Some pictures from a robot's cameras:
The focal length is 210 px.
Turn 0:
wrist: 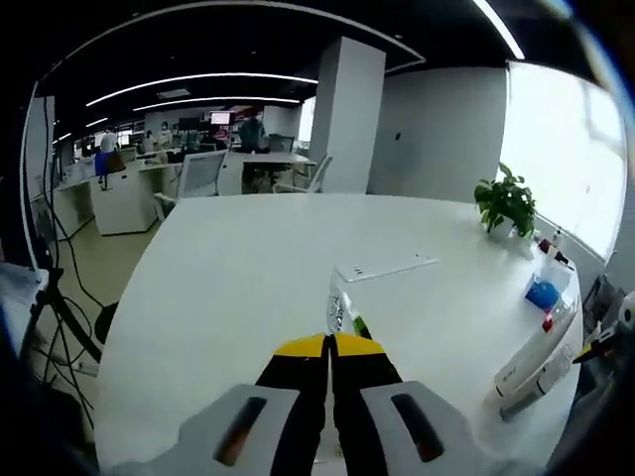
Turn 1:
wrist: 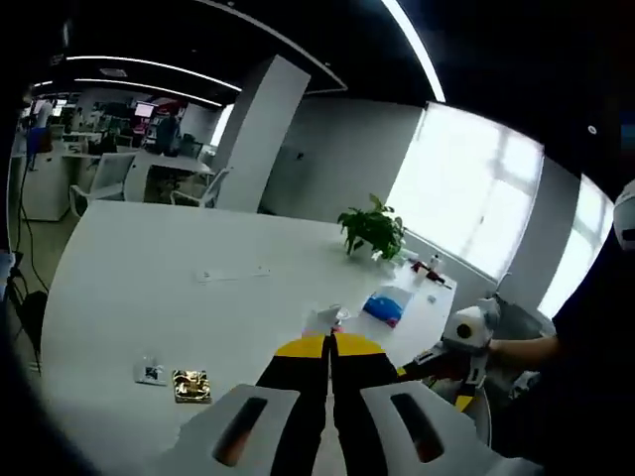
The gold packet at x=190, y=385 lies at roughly 0.8 feet from the camera.
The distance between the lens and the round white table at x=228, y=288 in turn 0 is 1.1 feet.
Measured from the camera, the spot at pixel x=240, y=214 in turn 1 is 3.8 feet away.
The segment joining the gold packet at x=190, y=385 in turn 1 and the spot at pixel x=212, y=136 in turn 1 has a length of 20.9 feet.
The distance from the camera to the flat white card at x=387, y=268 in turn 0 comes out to 1.5 feet.
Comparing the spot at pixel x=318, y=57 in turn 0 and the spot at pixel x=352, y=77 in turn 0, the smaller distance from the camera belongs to the spot at pixel x=352, y=77 in turn 0.
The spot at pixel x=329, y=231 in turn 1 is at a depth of 5.1 feet.
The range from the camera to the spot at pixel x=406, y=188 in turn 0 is 10.1 feet.
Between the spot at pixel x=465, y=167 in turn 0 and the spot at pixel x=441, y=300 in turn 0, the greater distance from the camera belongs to the spot at pixel x=465, y=167 in turn 0.
